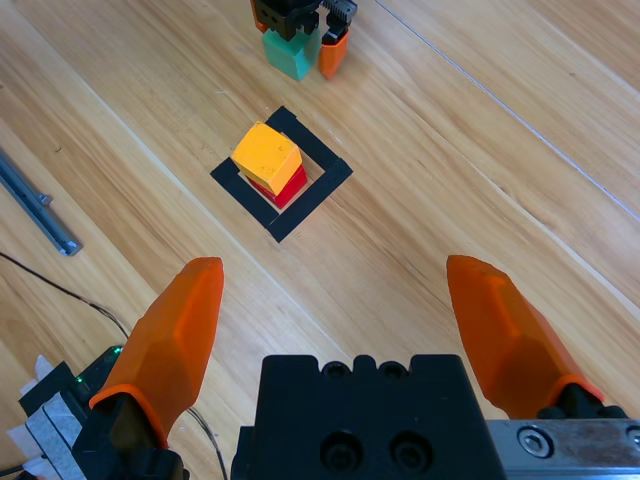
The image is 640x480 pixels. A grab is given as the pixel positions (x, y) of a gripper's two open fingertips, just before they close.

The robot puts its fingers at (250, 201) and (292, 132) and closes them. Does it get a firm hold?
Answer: Yes

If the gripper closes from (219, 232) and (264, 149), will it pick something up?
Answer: No

